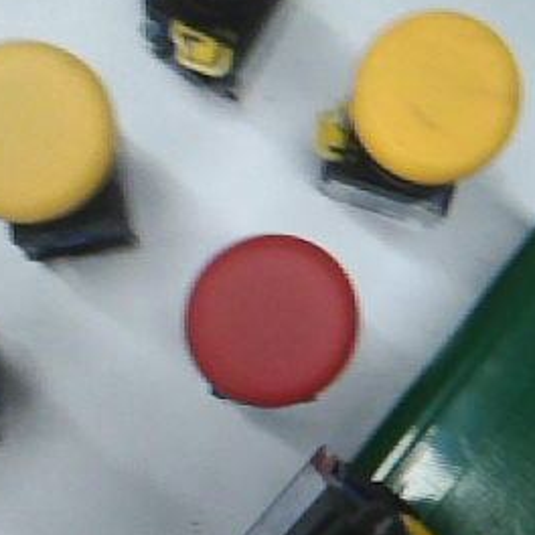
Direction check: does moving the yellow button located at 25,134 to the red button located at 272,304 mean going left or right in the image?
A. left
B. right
B
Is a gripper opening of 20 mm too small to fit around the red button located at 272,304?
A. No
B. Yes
B
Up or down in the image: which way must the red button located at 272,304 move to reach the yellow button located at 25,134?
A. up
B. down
A
